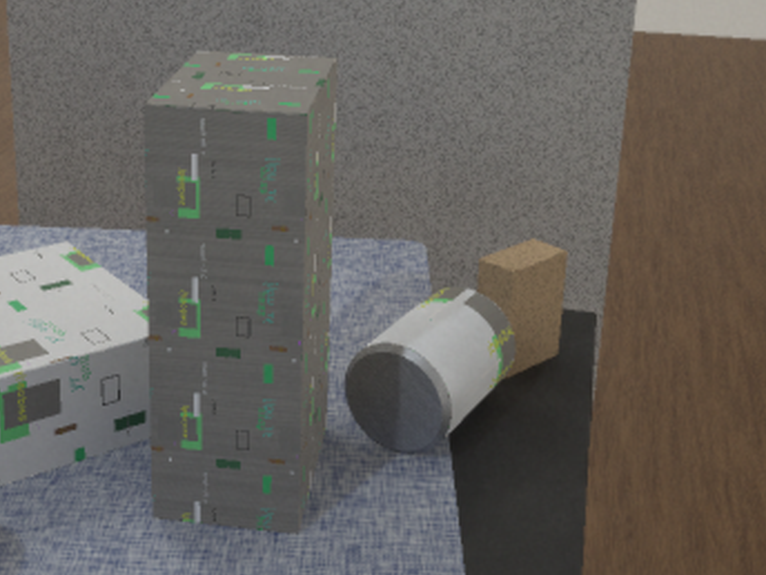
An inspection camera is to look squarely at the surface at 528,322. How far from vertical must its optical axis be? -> around 90 degrees
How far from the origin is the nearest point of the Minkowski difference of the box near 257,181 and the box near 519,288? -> around 142 millimeters
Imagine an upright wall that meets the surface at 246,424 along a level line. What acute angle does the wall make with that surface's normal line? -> around 90 degrees
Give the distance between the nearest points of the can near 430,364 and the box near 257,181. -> around 11 millimeters
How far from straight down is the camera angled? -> around 66 degrees
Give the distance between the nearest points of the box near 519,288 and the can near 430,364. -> around 23 millimeters
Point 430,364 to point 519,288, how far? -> around 136 millimeters
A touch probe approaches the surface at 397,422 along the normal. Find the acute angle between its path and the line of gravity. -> around 90 degrees
